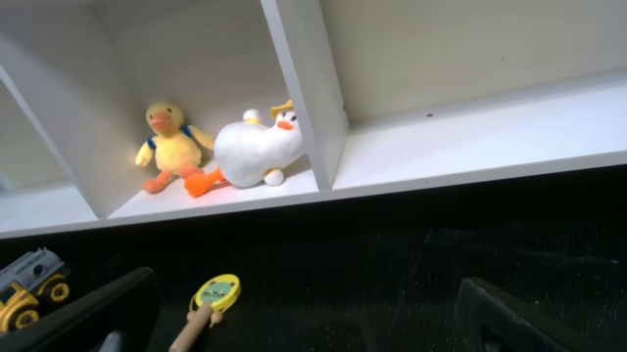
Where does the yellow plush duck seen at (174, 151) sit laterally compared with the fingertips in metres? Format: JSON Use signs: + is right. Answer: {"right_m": -0.204}
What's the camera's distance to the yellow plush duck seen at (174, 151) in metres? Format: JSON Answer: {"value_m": 0.460}
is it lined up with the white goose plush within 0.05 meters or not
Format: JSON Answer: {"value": false}
